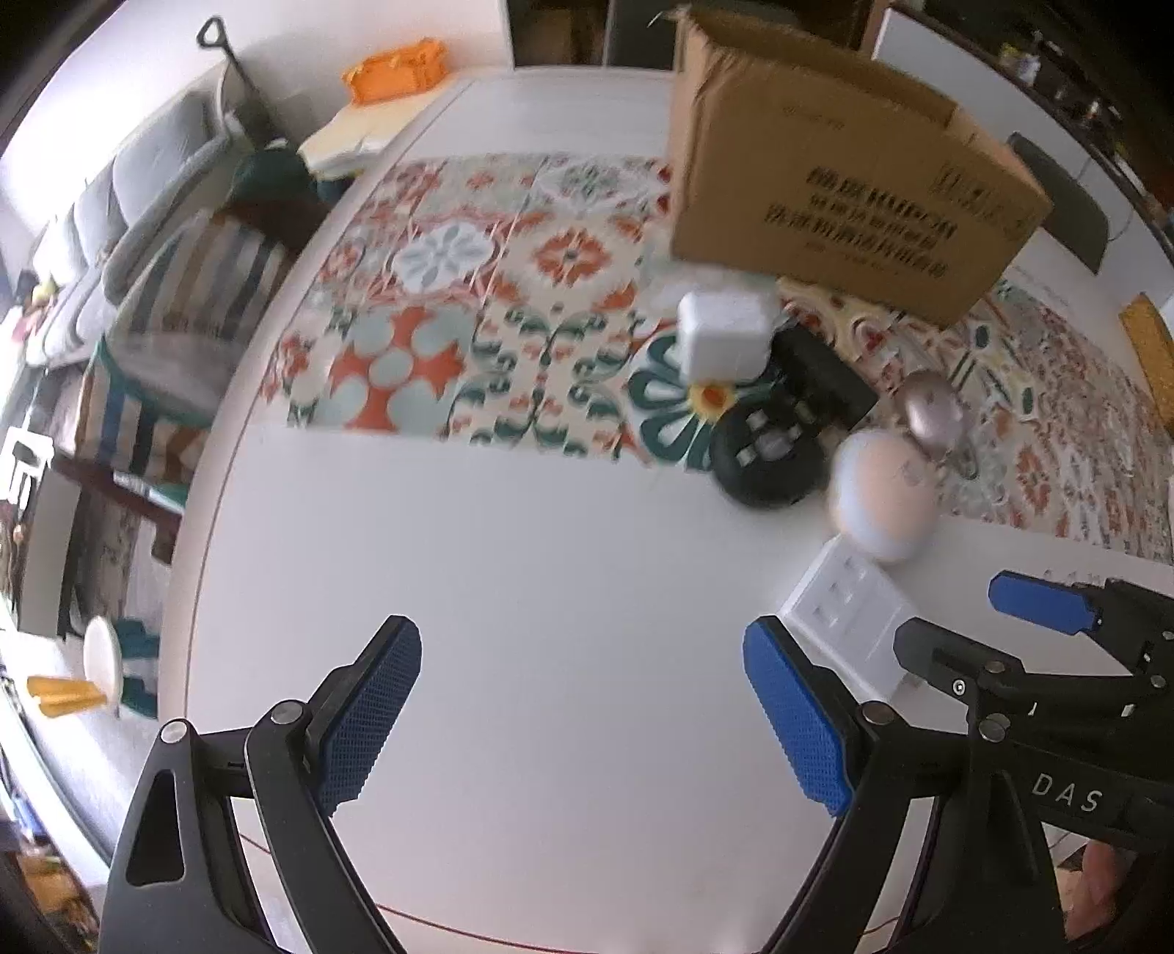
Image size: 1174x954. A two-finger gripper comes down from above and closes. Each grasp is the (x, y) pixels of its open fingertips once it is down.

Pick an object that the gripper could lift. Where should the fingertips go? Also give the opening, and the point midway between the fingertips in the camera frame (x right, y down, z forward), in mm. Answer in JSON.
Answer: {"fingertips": [[653, 375], [777, 336]], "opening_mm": 79, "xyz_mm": [71, -75, 217]}

